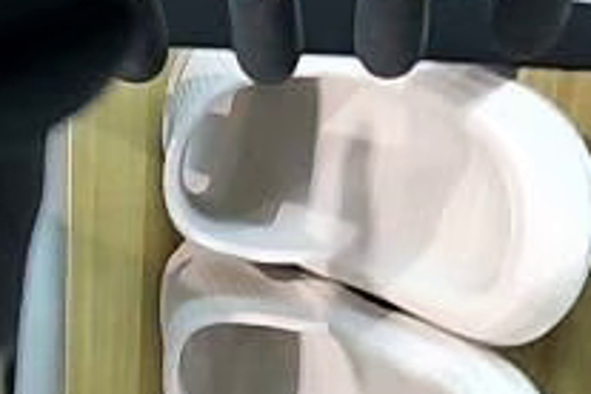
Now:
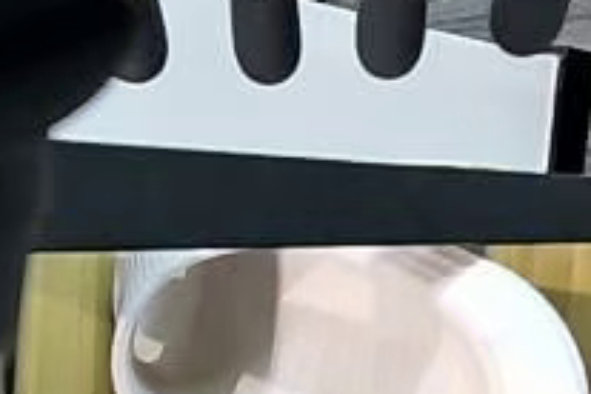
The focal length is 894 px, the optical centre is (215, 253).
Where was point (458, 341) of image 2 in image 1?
[483, 158]
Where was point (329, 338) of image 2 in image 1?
[364, 164]
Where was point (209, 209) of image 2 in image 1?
hidden
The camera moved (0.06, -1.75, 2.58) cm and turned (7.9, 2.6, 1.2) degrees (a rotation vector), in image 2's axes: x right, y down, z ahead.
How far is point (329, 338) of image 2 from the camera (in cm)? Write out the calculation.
Same point in image 1: (364, 164)
Lens distortion: small
With the camera's turn undone = (364, 164) rotated by (-7.9, -2.6, -1.2) degrees = (321, 285)
Disparity in y = 285 − 338 = -53 px
Pixels from centre = 285 − 253 = 32 px
Depth = (focal length × move down − pixels from centre × move ahead) / disparity = (894 × (-1.75) − 32 × 2.58) / (-53) = (-1564.5 − 82.56) / (-53) = -1647.06 / (-53) = 31.1 cm
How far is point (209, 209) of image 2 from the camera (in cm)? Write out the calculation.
Same point in image 1: hidden, so can't triangulate
Depth ≈ 20.5 cm
